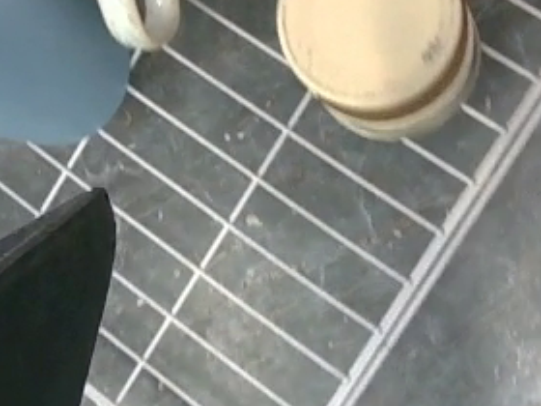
What is the depth value of pixel (339, 159)? Reply in plain English.
From the lens, pixel (339, 159) is about 389 millimetres away.

What's the distance to pixel (155, 33) from the camera position? Reply in plain English.
Pixel (155, 33) is at a depth of 335 millimetres.

Between pixel (107, 39) and pixel (192, 246), which is nearer the lens? Reply in plain English.
Of pixel (107, 39) and pixel (192, 246), the one nearer the lens is pixel (107, 39).

Please report the distance between the lens and pixel (225, 399). Reply in plain English.
Pixel (225, 399) appears at a camera distance of 410 millimetres.

What's the camera depth reading for pixel (460, 399)? Reply in plain English.
From the viewpoint of this photo, pixel (460, 399) is 378 millimetres away.

How far away from the viewer does pixel (358, 298) sit? Reply in plain English.
The z-distance from the camera to pixel (358, 298) is 389 millimetres.

